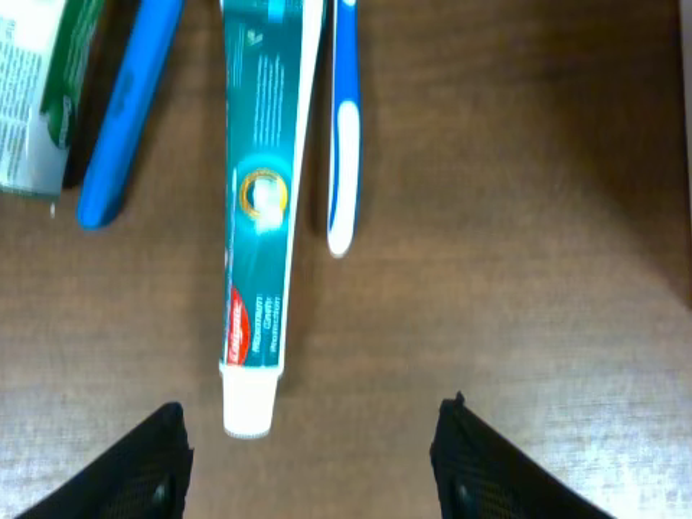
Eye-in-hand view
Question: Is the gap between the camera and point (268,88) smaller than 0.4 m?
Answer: yes

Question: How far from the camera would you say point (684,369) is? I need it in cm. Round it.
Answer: Point (684,369) sits about 18 cm away.

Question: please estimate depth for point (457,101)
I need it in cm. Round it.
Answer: Maybe 17 cm.

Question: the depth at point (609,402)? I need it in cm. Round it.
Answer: 18 cm, roughly.

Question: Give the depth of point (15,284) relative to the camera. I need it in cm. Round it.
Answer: Depth: 16 cm.

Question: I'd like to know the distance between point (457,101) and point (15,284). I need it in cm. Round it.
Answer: That's roughly 17 cm.

